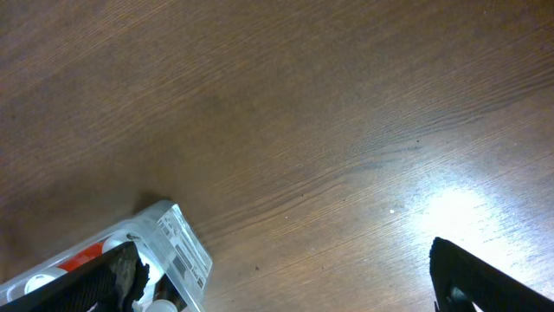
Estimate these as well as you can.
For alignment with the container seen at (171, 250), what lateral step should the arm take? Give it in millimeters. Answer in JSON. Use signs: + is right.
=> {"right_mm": -105}
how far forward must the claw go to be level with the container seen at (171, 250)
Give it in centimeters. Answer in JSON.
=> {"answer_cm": 14.6}
